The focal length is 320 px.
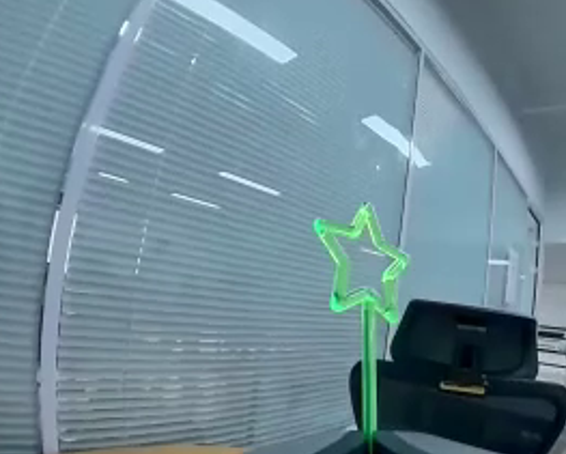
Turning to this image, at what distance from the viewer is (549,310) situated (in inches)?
144.97

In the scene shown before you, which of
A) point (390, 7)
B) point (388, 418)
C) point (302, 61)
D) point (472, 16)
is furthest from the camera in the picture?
point (472, 16)

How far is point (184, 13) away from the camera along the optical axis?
806 mm

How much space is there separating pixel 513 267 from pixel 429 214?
167.8 centimetres

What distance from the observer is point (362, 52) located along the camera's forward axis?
1207 millimetres

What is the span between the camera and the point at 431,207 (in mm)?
1461

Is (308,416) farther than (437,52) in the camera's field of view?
No

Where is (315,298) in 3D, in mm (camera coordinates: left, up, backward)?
(-97, -224, -1012)

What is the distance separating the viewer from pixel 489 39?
217.6 centimetres

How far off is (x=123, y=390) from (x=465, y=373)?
74.6 centimetres

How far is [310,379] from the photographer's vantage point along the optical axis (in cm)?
97.8

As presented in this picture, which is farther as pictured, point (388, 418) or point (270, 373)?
point (270, 373)

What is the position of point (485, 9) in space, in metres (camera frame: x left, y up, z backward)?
(-1.478, 1.834, -2.063)

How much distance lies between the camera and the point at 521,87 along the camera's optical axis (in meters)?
2.567

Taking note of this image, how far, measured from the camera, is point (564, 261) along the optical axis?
11.406 ft

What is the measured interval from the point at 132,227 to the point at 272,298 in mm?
410

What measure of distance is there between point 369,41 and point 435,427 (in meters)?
1.394

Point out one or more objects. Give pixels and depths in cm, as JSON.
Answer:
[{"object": "star stick", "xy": [362, 261], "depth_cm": 113.9}]
